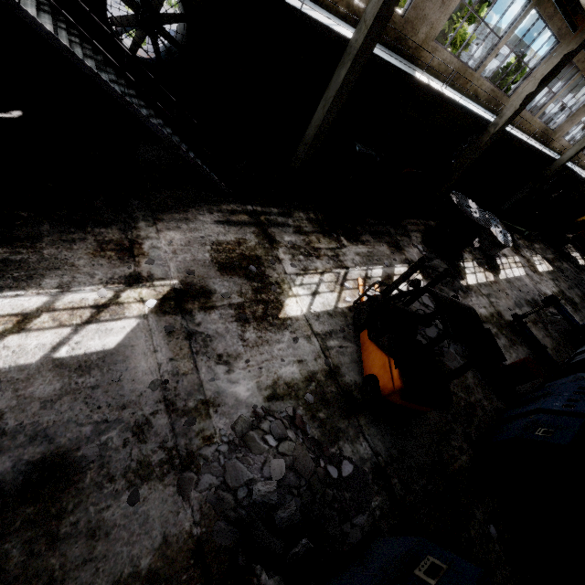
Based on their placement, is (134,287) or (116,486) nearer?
(116,486)

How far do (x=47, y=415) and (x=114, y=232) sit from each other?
3.51 metres

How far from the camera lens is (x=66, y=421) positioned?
387 cm

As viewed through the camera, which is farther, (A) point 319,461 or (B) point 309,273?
(B) point 309,273

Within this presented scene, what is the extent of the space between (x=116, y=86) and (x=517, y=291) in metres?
16.4

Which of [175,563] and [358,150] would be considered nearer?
[175,563]

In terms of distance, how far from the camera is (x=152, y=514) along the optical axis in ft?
12.2

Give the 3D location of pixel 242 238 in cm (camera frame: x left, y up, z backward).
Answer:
(127, 139, -747)

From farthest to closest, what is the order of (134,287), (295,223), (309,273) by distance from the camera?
(295,223), (309,273), (134,287)

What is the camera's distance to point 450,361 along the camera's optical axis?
826 cm

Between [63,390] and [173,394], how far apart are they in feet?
4.69

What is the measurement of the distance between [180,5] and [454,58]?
11.2 meters

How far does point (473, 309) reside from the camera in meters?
5.64

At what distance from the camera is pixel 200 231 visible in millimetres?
6953

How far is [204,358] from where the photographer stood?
5.19m

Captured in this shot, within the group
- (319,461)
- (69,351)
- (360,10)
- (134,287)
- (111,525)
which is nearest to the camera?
(111,525)

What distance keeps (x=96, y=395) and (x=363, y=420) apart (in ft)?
15.4

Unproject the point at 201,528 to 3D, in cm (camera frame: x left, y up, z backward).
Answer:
(119, -310, -384)

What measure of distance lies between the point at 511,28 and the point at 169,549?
20083 mm

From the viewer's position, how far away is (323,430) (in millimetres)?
5379

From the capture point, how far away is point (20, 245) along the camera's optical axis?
194 inches

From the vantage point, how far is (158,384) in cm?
460

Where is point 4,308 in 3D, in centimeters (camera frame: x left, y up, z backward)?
(424, -24, -430)
